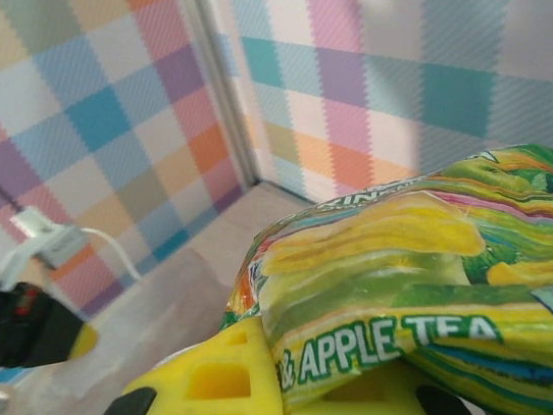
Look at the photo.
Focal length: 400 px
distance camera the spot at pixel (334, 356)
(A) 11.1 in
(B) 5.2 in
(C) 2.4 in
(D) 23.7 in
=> (C)
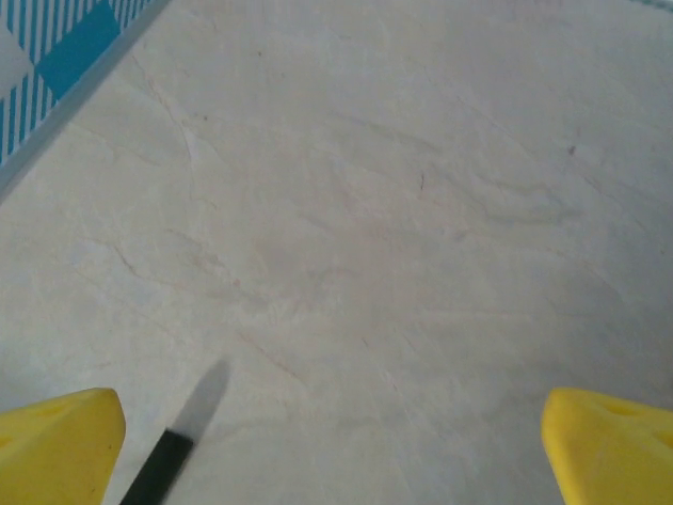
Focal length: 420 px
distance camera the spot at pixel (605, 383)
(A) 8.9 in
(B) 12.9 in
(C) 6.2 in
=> (A)
